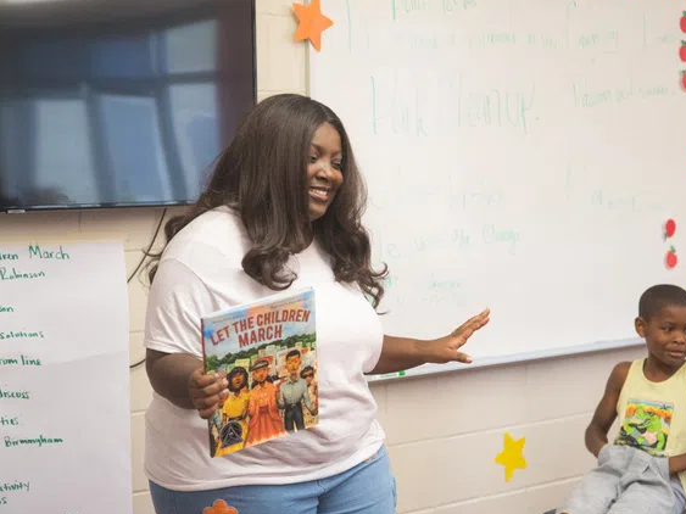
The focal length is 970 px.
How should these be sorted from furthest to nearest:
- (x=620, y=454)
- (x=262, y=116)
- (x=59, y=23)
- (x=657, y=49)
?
1. (x=657, y=49)
2. (x=620, y=454)
3. (x=59, y=23)
4. (x=262, y=116)

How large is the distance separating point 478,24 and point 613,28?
19.7 inches

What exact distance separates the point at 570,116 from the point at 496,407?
0.88 meters

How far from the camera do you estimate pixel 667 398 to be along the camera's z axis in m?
2.49

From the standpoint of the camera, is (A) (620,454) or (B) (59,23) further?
(A) (620,454)

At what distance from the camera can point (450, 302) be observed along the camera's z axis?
8.66 ft

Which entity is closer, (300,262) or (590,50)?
(300,262)

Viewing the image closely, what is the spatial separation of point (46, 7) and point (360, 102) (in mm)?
801

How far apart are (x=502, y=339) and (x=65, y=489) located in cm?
125

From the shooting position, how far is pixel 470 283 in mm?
2673

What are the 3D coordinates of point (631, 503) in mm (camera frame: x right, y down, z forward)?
(700, 598, 2320)

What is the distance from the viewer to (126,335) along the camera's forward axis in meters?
2.22

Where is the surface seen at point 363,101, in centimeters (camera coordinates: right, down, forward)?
(5, -40, 248)

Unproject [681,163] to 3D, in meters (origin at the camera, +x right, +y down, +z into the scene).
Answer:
(1.07, -0.30, 3.03)

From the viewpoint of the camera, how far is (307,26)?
2.38 meters

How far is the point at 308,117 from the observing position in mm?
1684

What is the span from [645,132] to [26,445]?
199cm

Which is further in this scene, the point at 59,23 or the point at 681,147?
the point at 681,147

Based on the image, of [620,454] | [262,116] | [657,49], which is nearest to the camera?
[262,116]

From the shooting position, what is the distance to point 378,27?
2489 mm

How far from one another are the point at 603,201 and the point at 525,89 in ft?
1.44

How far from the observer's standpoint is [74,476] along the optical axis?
2172 mm

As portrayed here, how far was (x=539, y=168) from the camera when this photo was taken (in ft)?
9.11
